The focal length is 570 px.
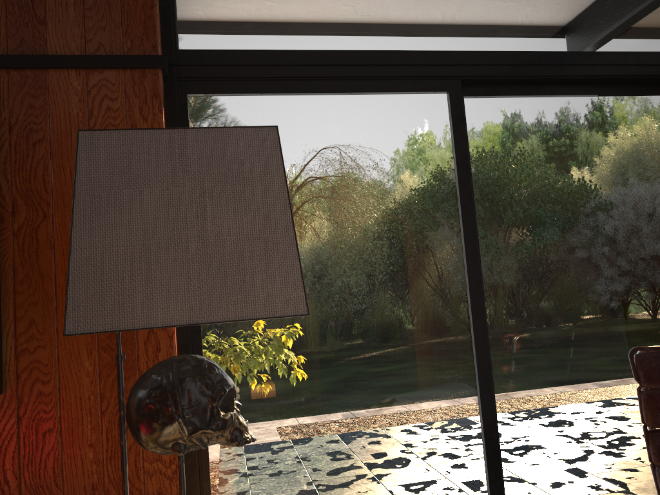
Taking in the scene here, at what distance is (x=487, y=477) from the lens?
207 cm

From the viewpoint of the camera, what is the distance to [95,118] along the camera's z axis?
1870 mm

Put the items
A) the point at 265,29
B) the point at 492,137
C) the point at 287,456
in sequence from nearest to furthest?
1. the point at 287,456
2. the point at 265,29
3. the point at 492,137

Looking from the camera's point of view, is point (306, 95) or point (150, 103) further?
point (306, 95)

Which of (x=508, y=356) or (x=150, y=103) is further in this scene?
(x=508, y=356)

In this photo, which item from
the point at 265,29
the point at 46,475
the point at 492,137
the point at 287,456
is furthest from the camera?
the point at 492,137

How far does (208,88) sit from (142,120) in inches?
10.7

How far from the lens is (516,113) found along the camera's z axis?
2299 millimetres

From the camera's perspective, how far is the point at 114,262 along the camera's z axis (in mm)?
749

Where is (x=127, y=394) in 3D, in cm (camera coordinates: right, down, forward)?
(-64, 46, 180)

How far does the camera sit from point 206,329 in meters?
1.94

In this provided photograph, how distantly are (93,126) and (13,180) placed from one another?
30 centimetres

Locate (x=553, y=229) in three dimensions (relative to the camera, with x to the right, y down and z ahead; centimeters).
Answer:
(89, -7, 227)

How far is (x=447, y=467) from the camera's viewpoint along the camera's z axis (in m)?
2.05

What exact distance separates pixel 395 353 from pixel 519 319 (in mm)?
528

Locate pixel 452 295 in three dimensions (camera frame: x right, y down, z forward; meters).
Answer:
(0.45, 0.18, 2.12)

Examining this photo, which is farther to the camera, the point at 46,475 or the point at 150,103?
the point at 150,103

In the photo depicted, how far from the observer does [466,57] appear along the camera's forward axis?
7.26 ft

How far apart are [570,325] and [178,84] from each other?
68.3 inches

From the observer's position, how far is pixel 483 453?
6.82 feet

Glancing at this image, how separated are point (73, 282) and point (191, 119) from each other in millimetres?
1374

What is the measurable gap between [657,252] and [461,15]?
49.3 inches

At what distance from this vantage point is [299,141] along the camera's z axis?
2.07m
